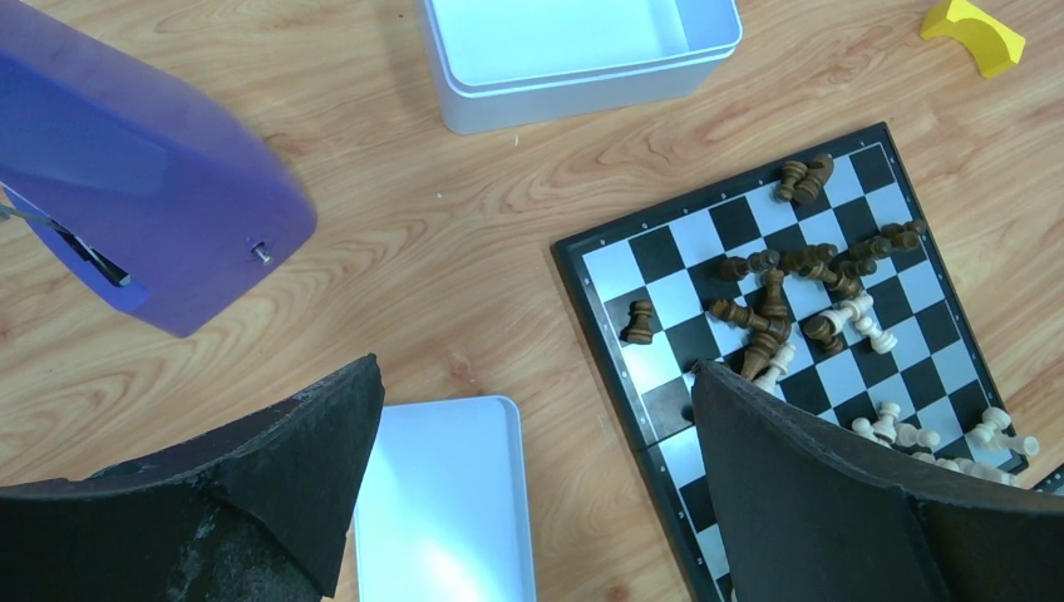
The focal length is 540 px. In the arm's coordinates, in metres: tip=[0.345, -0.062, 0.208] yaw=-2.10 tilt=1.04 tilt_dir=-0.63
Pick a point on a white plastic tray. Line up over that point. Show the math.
White plastic tray: at (441, 508)
Going straight down, the gripper lands at: (482, 378)
Error right in the image ≈ -0.023 m
Error up in the image ≈ -0.078 m
Image right, in the arm's axes = (cos(yaw), sin(yaw)) = (cos(-2.10), sin(-2.10)) = (-0.505, -0.863)
Image up, in the arm's axes = (-sin(yaw), cos(yaw)) = (0.863, -0.505)
Move = error right × image right + error up × image up = -0.023 × (-0.505, -0.863) + (-0.078) × (0.863, -0.505) = (-0.056, 0.059) m
Goal = tip + move = (0.345, -0.062) + (-0.056, 0.059) = (0.289, -0.003) m
Length of the move = √((-0.056)² + 0.059²) = 0.081 m
Already lined up (within 0.02 m)? 0.081 ≥ 0.02, so no
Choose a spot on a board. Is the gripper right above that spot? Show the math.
Board: at (651, 256)
Going straight down, the gripper lands at: (482, 378)
Error right in the image ≈ 0.108 m
Error up in the image ≈ 0.081 m
Image right, in the arm's axes = (cos(yaw), sin(yaw)) = (cos(-2.10), sin(-2.10)) = (-0.505, -0.863)
Image up, in the arm's axes = (-sin(yaw), cos(yaw)) = (0.863, -0.505)
Move = error right × image right + error up × image up = 0.108 × (-0.505, -0.863) + 0.081 × (0.863, -0.505) = (0.015, -0.134) m
Goal = tip + move = (0.345, -0.062) + (0.015, -0.134) = (0.360, -0.196) m
Length of the move = √(0.015² + (-0.134)²) = 0.135 m
Lined up (within 0.02 m)? 0.135 ≥ 0.02, so no
